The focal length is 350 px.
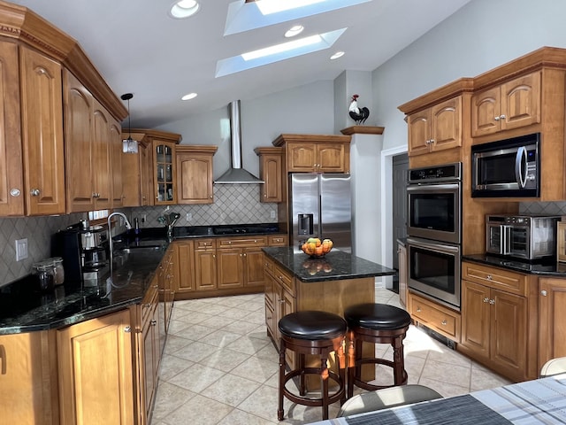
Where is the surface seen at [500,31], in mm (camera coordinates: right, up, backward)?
(2129, 1766, -3412)

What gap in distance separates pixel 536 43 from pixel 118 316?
3.88 meters

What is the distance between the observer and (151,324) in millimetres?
2379

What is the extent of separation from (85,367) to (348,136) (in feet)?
14.8

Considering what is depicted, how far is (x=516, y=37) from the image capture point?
325 cm

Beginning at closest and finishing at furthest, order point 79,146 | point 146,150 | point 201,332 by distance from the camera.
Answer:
point 79,146
point 201,332
point 146,150

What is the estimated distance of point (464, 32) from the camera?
3836mm

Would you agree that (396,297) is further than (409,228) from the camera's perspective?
Yes

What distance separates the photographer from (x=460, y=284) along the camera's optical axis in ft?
9.91

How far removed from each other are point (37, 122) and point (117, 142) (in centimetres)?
146

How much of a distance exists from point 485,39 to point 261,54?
237 centimetres

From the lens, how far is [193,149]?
5125 mm

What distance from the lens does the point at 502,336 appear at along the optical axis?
2641 millimetres

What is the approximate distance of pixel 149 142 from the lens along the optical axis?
4770mm

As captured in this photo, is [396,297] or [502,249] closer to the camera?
[502,249]

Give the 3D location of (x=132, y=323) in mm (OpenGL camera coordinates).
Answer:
(-808, -595, -1872)

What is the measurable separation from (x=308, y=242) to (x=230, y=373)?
125 cm

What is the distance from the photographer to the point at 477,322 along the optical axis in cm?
287

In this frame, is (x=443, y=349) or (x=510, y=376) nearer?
(x=510, y=376)

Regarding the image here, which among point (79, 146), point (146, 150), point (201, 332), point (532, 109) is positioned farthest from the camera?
point (146, 150)

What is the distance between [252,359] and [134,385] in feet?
4.56

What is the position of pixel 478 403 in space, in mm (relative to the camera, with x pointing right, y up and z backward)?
(525, -513, -940)

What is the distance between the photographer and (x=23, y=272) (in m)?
2.08
